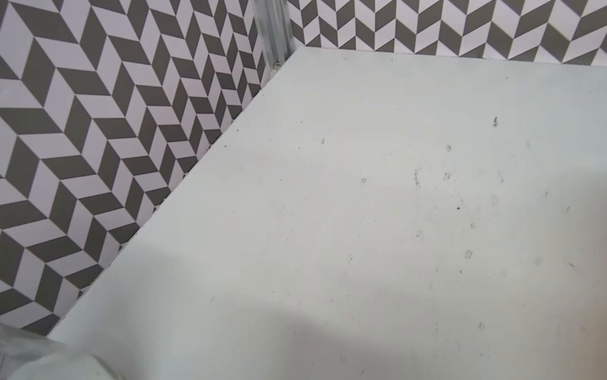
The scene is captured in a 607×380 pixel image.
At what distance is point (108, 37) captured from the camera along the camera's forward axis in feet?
1.036

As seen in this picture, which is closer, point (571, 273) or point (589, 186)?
point (571, 273)

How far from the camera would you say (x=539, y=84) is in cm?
37.7

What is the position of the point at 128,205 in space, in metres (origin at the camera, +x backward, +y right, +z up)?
(-0.356, -0.193, -0.020)

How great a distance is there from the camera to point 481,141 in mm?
315

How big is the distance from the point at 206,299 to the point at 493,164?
0.266m

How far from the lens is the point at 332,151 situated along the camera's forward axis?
0.333 m

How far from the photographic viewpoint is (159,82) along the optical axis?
0.374 m

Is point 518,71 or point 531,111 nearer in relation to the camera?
point 531,111

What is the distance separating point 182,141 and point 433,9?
1.154 ft

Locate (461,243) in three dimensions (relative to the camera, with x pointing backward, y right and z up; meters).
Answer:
(-0.238, 0.118, -0.038)

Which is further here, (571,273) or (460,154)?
(460,154)

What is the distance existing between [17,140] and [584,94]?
0.539 metres

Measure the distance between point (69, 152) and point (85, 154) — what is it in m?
0.015

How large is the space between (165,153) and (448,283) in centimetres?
33.2

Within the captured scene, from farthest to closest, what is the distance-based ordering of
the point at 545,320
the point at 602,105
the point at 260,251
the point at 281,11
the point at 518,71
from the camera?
the point at 281,11 → the point at 518,71 → the point at 602,105 → the point at 260,251 → the point at 545,320

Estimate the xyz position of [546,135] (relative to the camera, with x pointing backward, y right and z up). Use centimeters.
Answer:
(-31.2, 23.1, 4.8)

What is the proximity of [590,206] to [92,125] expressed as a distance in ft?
1.411

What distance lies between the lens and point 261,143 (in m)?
0.364

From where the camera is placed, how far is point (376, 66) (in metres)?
0.457

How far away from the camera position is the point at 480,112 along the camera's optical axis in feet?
1.154

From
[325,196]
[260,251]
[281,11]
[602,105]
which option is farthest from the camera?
[281,11]

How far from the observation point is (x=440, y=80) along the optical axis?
40.9 centimetres
